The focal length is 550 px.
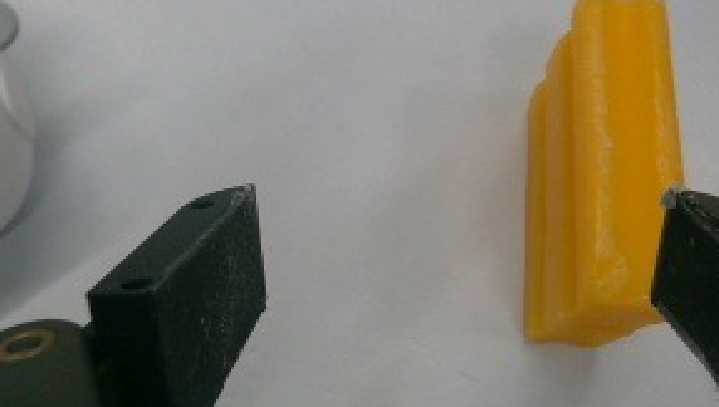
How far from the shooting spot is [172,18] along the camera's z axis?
25.9 centimetres

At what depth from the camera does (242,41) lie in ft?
0.83

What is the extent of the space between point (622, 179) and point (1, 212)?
0.635ft

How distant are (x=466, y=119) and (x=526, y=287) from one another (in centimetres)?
7.8

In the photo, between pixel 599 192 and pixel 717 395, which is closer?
pixel 599 192

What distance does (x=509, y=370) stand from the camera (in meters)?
0.19

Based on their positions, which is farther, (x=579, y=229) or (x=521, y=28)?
(x=521, y=28)

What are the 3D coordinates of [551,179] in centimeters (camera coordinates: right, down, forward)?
(6.6, -0.8, 18.1)

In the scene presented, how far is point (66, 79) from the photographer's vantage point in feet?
0.81

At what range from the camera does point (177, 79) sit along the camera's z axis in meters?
0.24

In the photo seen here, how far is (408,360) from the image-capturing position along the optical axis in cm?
19.1

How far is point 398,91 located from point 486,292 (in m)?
0.10

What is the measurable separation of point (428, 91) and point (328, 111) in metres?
0.04

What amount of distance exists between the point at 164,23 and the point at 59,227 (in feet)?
0.33

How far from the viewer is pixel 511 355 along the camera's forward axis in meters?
0.19

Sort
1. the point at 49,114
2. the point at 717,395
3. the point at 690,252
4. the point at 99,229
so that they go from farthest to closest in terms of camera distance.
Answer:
the point at 49,114
the point at 99,229
the point at 717,395
the point at 690,252

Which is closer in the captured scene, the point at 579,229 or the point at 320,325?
the point at 579,229

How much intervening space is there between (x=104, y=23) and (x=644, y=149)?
0.753 feet

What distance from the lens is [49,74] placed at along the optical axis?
0.25 metres

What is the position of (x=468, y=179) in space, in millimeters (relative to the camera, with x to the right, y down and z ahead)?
(45, -10, 221)

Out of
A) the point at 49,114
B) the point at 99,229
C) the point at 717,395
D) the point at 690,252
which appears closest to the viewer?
the point at 690,252

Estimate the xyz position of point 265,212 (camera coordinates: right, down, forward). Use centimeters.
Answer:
(-3.6, 0.4, 21.8)

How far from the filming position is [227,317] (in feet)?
0.31
